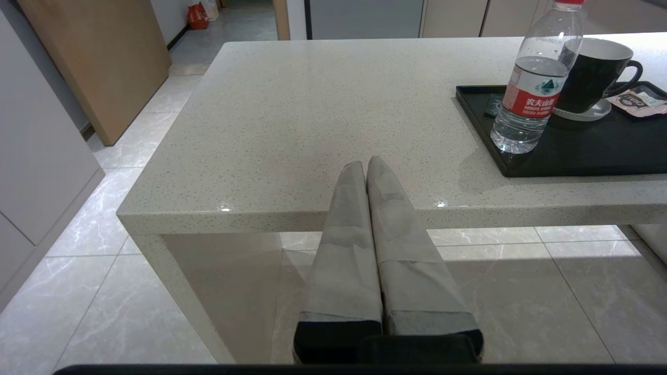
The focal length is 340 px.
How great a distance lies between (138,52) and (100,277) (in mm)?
1677

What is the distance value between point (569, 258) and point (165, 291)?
159.8 cm

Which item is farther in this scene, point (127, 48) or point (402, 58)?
point (127, 48)

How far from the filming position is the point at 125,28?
2.14m

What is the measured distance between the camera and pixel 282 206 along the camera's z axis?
1.352 ft

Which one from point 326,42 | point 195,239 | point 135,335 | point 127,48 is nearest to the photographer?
point 195,239

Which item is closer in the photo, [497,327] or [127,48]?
[497,327]

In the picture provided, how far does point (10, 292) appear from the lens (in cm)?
122.6

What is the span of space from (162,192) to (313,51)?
534 mm

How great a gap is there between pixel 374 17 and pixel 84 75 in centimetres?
155.9

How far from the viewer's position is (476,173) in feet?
1.53

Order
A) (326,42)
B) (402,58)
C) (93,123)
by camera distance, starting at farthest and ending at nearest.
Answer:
(93,123), (326,42), (402,58)

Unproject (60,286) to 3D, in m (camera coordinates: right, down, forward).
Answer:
(-1.051, 0.358, 1.271)

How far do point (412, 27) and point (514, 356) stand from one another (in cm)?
170.4

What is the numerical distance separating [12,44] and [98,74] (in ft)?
1.98

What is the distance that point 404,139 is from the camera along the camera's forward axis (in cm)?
52.6

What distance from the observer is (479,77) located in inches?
27.06

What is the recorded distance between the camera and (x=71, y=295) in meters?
1.25

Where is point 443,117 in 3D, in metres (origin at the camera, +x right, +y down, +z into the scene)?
(0.184, -0.128, 0.576)

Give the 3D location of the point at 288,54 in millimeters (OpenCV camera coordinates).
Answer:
(-109, -321, 787)

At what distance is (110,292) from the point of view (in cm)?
124.9

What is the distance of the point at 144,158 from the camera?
72.27 inches
